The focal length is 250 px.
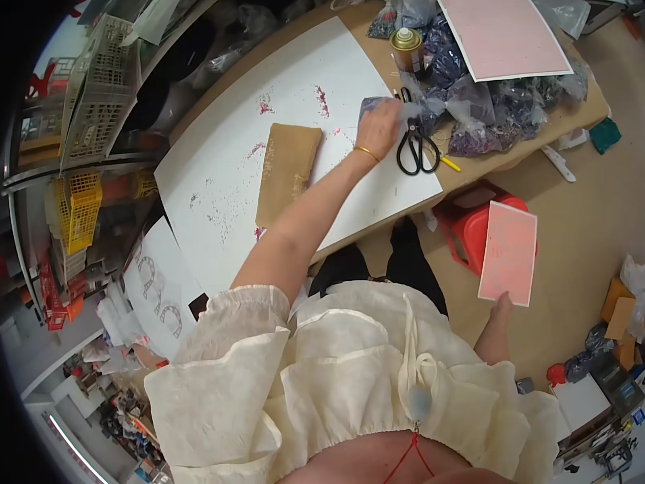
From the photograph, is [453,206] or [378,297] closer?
[378,297]

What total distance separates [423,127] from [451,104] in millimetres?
110

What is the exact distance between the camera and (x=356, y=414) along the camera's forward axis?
15.3 centimetres

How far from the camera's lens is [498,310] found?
52.6 cm

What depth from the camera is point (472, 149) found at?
1.468ft

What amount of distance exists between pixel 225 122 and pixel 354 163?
1.636 feet

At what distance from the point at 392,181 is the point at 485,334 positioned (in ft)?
1.439

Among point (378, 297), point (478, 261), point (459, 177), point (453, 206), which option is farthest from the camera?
point (453, 206)

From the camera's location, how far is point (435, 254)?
1.236m

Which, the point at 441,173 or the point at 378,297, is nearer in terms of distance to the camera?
the point at 378,297

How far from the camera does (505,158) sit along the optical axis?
0.455 m

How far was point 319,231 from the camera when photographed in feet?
1.220

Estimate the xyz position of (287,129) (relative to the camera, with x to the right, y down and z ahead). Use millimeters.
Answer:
(-98, -284, 578)

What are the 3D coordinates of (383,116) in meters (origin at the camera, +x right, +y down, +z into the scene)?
(0.105, -0.236, 0.410)

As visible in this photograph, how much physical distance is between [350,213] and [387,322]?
39.6 centimetres

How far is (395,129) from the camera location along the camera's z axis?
0.431 metres

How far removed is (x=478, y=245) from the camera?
74.5 centimetres

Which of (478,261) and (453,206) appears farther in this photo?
(453,206)

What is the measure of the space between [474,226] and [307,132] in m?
0.639

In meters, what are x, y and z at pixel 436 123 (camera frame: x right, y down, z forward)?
(0.246, -0.274, 0.469)

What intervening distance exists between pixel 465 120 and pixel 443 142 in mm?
107

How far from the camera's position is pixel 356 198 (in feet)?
1.959

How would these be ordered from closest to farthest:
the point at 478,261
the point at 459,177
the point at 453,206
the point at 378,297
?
the point at 378,297
the point at 459,177
the point at 478,261
the point at 453,206
